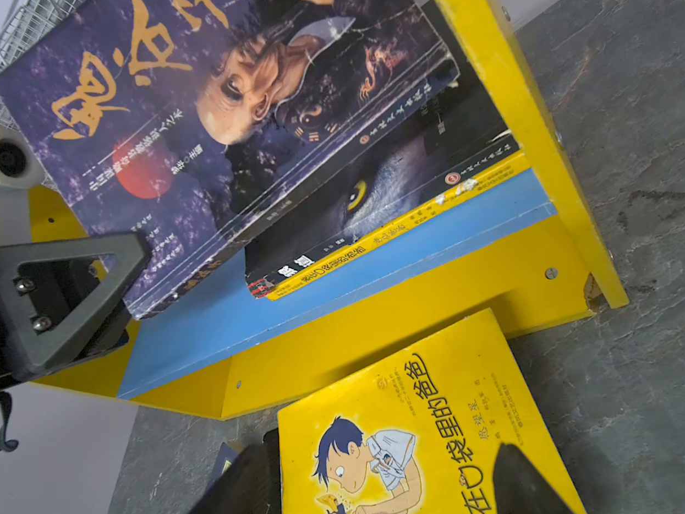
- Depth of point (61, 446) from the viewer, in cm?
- 68.4 cm
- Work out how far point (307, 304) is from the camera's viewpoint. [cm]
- 27.2 cm
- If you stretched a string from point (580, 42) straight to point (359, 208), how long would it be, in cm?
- 33.5 cm
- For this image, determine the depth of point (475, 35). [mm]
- 110 mm
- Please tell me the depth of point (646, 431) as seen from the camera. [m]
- 0.216 m
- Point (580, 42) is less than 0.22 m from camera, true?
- no
